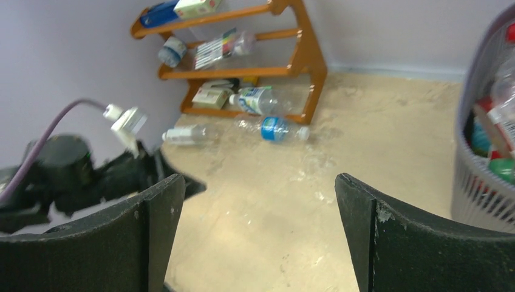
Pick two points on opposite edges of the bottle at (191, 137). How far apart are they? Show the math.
True size ≈ 6.0 cm
Endpoints: (191, 125), (191, 145)
Apparent size = 145 − 125 = 20 px
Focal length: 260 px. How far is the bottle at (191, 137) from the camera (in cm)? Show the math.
Distance from the camera = focal length × true size ÷ apparent size = 260 × 6.0 ÷ 20 = 78.0 cm
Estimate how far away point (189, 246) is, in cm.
68.2
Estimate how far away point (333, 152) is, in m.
0.622
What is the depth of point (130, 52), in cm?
77.7
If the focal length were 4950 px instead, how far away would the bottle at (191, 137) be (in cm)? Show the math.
Distance from the camera = focal length × true size ÷ apparent size = 4950 × 6.0 ÷ 20 = 1485.0 cm
